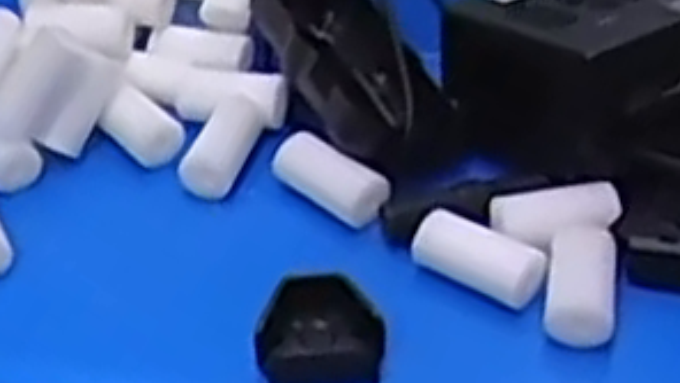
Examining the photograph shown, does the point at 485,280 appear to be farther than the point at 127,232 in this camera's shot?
No

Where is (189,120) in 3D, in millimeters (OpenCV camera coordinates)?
(-58, -27, 548)

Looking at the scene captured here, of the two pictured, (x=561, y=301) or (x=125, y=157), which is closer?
(x=561, y=301)

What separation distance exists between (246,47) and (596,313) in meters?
0.189

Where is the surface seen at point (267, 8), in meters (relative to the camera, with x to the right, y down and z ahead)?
(-0.027, -0.070, 0.543)

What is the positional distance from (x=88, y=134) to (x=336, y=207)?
0.100 meters

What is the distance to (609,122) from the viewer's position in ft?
1.595

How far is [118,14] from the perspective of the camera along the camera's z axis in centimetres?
55.6

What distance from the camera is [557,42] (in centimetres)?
48.0

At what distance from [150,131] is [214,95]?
0.101ft

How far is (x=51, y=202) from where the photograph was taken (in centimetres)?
52.5

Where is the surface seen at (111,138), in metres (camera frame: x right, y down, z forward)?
(-0.086, -0.020, 0.536)

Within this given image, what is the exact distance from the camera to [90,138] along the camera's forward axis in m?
0.536

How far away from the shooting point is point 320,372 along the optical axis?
44.0cm

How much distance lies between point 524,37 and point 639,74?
40 mm

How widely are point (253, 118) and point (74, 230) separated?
0.079 m

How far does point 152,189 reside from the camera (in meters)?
0.526

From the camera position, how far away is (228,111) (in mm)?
540

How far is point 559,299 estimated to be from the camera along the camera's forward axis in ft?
1.489

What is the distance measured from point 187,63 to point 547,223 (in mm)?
166

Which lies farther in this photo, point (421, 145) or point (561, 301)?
point (421, 145)
